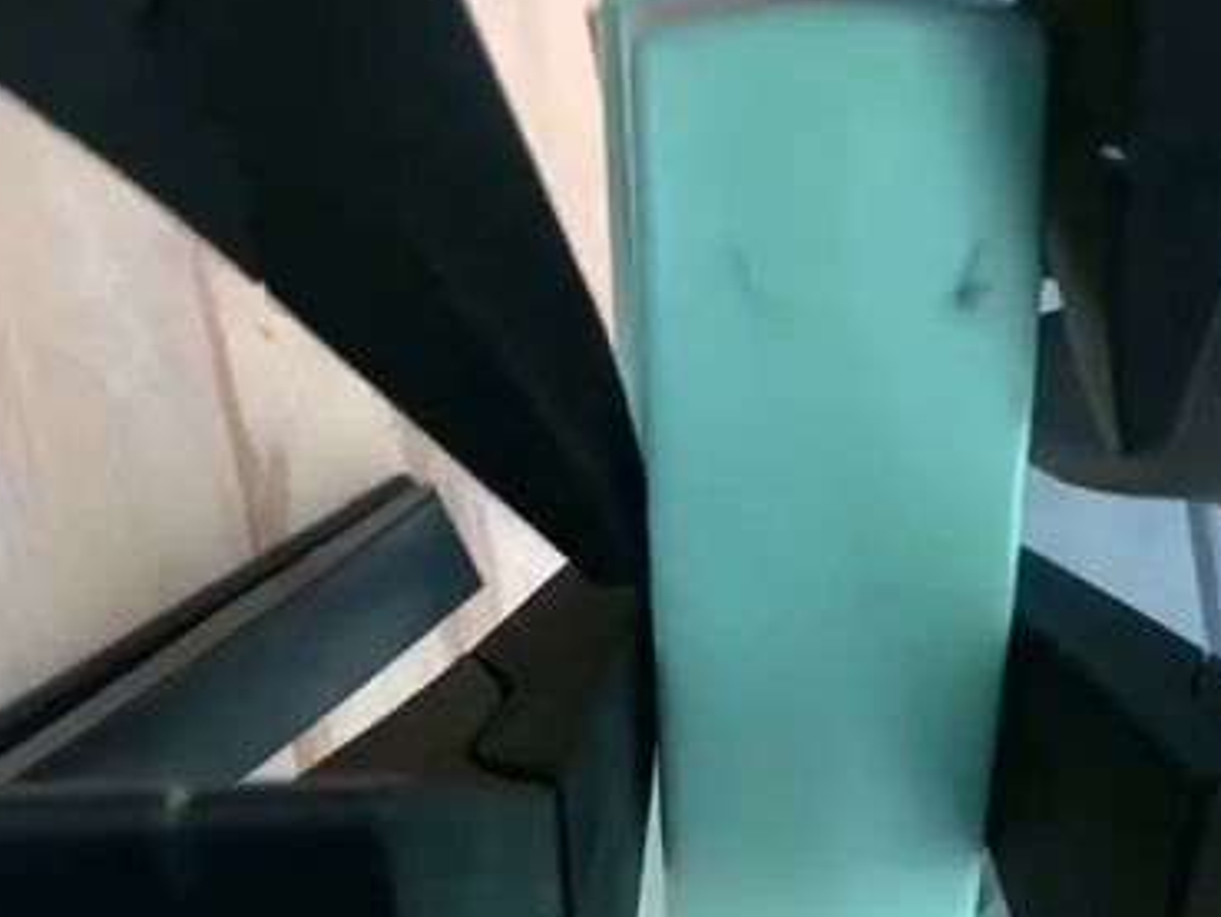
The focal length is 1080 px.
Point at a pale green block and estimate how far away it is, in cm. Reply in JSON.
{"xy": [822, 425], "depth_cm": 7.6}
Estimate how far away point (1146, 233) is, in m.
0.065
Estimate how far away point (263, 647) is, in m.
0.248
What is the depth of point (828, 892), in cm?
9.1
